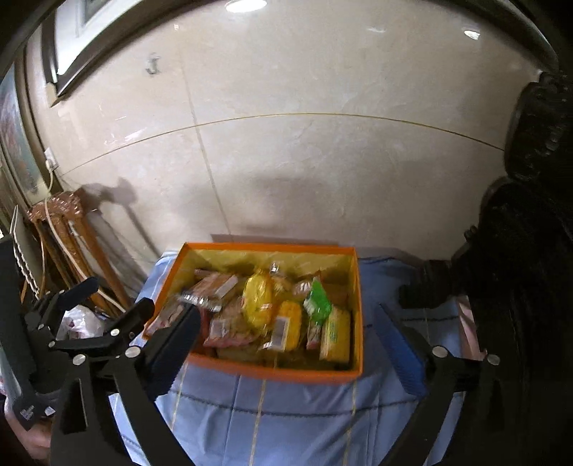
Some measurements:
Q: Which of the spot at 414,375 or the spot at 257,376 is the shorter distance from the camera?
A: The spot at 414,375
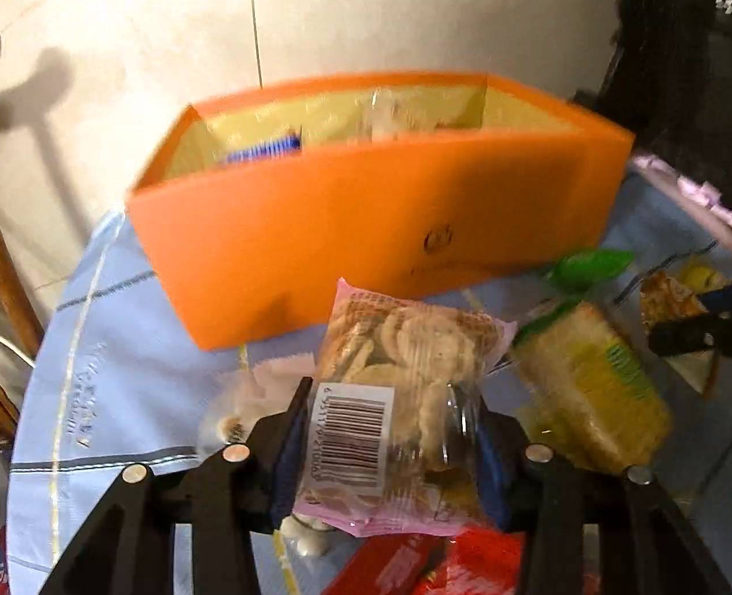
Q: Which of the spot at 146,539 or the spot at 309,245 is the shorter distance from the camera?
A: The spot at 146,539
